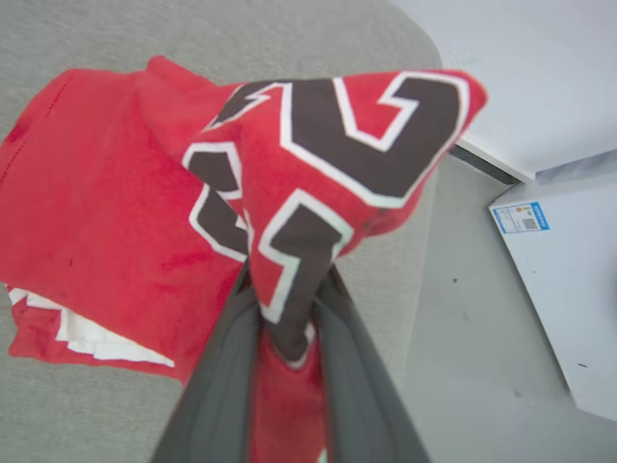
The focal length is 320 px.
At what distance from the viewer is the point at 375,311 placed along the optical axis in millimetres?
264

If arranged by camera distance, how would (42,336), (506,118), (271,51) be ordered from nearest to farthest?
1. (42,336)
2. (271,51)
3. (506,118)

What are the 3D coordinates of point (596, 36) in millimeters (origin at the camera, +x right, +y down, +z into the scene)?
(439, -297, 481)

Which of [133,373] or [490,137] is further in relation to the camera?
[490,137]

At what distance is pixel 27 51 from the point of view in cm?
16.4

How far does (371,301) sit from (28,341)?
0.743 feet

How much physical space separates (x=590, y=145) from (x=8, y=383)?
1015 mm

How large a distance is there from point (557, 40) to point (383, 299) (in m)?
0.54

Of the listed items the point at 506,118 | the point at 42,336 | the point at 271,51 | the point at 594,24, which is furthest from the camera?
the point at 506,118

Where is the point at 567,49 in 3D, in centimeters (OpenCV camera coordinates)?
(41.8, -29.4, 51.3)

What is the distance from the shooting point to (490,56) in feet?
1.83

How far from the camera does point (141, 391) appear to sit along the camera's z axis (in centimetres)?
18.4

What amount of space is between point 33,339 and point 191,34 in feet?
0.69

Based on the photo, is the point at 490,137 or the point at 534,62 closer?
the point at 534,62

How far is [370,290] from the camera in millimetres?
263

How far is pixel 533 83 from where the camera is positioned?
23.42 inches

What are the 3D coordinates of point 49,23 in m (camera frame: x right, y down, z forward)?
(-0.157, -0.127, 0.171)

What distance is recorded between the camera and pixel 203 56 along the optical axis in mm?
212

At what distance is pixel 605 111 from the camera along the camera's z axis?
0.61m

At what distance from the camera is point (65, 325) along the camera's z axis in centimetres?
14.6

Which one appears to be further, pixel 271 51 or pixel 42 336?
pixel 271 51

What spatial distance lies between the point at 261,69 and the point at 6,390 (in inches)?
10.24

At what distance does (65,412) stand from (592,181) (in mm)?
970
